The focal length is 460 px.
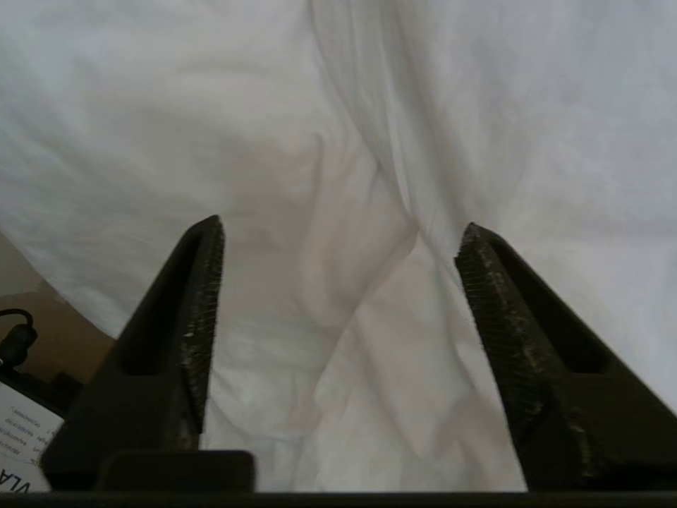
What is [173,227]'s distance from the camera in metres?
0.238

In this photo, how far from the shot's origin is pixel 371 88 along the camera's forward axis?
0.667 feet

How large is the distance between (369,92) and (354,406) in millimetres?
184

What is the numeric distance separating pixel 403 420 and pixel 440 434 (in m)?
0.022

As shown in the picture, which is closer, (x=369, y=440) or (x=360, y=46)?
(x=360, y=46)

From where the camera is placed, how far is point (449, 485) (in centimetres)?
26.1

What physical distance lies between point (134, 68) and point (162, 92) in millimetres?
15

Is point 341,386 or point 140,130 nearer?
point 140,130

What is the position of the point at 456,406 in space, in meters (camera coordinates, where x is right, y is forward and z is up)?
(0.067, 0.259, -0.086)

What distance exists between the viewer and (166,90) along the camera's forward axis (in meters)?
0.194

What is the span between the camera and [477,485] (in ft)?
0.844

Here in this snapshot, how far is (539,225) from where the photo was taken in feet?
0.646

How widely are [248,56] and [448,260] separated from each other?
0.131m

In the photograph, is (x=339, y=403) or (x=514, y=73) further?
(x=339, y=403)

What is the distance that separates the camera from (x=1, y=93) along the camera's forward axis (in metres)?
0.199

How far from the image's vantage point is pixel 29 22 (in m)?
0.184

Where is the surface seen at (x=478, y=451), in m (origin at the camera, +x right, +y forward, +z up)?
(0.079, 0.259, -0.112)

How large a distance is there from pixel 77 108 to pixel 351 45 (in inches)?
5.03

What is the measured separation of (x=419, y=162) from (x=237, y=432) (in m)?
0.263

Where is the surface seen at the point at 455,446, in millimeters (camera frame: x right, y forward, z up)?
(68, 264, -112)

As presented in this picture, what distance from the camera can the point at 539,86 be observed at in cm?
17.1
